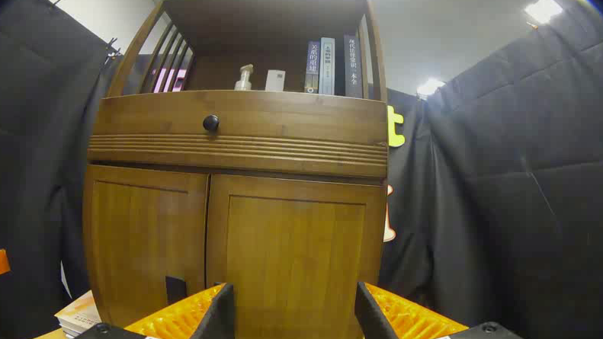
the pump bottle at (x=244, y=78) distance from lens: 60.1 centimeters
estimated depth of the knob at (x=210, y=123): 33.8 centimeters
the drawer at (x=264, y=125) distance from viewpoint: 36.1 centimeters
